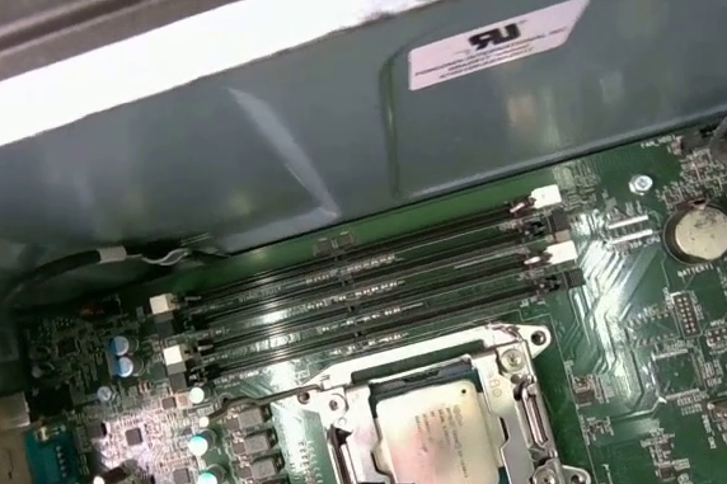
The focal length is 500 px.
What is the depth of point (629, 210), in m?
0.19
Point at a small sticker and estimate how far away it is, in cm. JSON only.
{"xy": [512, 38], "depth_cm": 8.8}
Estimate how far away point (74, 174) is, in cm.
10.3
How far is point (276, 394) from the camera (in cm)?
20.3
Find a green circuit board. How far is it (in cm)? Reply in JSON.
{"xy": [653, 343], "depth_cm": 18.8}
